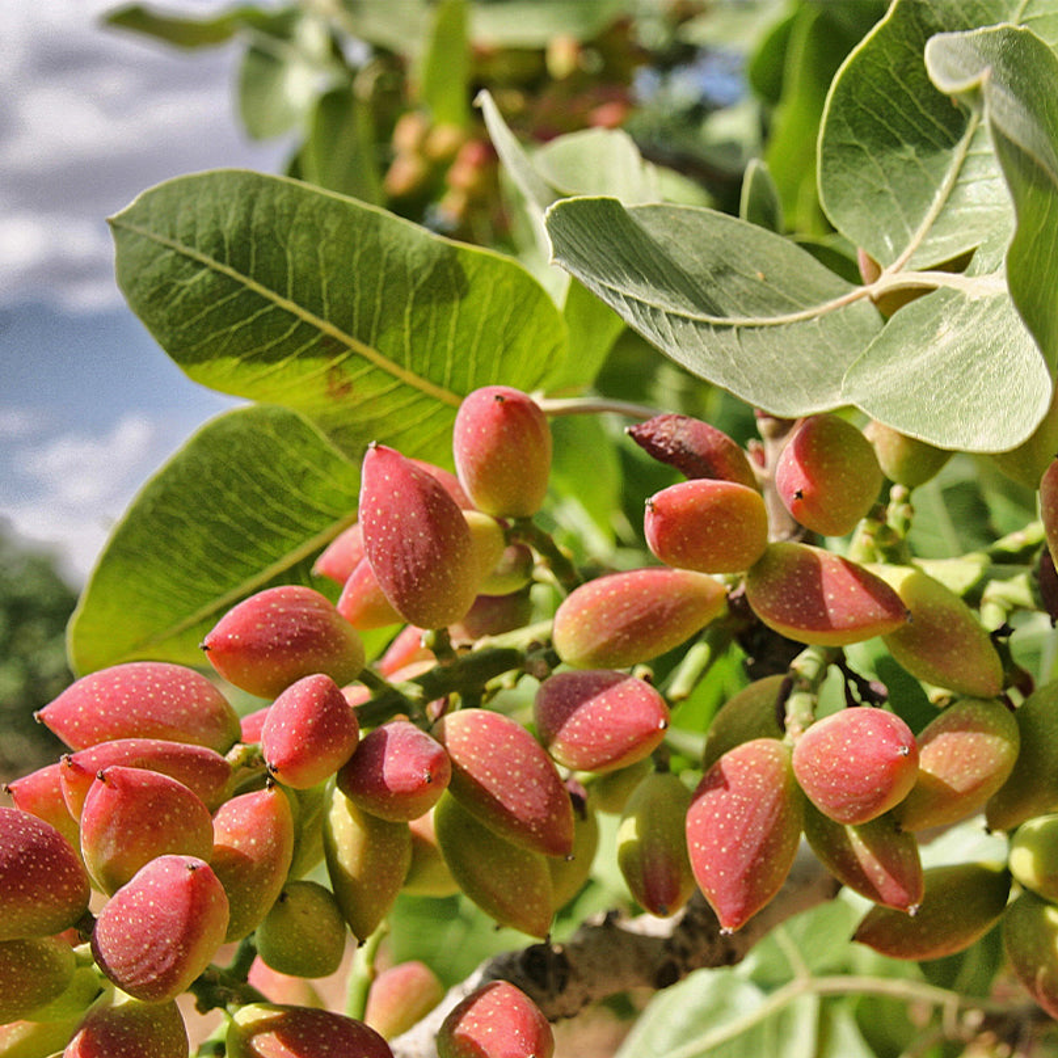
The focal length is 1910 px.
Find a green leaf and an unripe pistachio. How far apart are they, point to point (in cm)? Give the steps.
Green leaf: pixel (327, 304), depth ~ 24.6 cm
Unripe pistachio: pixel (142, 708), depth ~ 20.6 cm
Gap across the image ~ 5.2 cm
Depth gap = 24.6 - 20.6 = 4.0 cm
Straight-line distance = sqrt(gap across the image**2 + depth gap**2) = sqrt(5.2**2 + 4.0**2) = 6.6 cm
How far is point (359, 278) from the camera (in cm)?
24.6
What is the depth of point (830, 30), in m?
0.362
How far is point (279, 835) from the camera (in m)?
0.201
